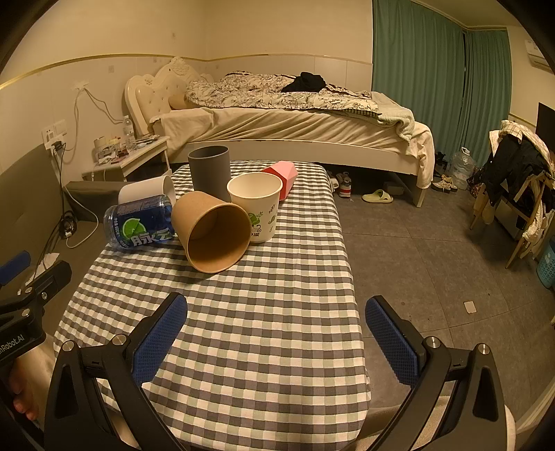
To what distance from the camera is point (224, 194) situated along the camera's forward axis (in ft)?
1.171

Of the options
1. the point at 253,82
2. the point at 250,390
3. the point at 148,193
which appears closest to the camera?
the point at 250,390

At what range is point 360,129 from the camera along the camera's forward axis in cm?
111.6

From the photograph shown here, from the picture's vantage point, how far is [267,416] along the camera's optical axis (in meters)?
0.130

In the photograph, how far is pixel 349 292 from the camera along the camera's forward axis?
0.234 metres

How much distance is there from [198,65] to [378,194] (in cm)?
245.9

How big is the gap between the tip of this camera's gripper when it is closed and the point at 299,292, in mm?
114

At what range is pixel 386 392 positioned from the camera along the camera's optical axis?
18.92 inches

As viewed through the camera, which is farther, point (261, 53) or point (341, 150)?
point (261, 53)

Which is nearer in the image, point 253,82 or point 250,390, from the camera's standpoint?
point 250,390

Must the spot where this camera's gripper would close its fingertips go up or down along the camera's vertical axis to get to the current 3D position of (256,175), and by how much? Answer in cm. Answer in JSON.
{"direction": "up", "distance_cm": 11.8}

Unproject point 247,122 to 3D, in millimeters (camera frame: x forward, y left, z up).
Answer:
(1162, 181, 667)

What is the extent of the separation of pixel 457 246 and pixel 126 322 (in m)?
1.590

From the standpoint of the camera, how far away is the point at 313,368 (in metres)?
0.166

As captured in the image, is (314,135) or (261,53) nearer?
(314,135)

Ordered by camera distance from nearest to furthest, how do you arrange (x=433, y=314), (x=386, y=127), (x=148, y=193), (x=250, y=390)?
(x=250, y=390) < (x=148, y=193) < (x=433, y=314) < (x=386, y=127)

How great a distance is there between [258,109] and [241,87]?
0.625 meters

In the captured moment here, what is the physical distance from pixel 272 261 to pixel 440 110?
341.1 cm

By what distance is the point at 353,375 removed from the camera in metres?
0.157

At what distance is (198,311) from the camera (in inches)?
8.44

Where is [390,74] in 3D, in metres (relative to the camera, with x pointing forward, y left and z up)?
(1.909, -1.455, 2.044)

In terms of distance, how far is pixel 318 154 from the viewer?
3.997 feet

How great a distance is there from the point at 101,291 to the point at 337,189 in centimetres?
142.9

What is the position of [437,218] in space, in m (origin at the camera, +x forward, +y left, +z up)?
(1.272, -1.193, 0.112)

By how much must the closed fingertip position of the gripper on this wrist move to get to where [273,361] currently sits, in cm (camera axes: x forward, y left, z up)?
(4.4, 0.5, -8.3)

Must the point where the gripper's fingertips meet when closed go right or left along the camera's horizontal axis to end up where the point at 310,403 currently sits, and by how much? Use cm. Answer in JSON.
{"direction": "right", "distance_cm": 2.7}

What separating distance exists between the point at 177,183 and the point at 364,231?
1.012 metres
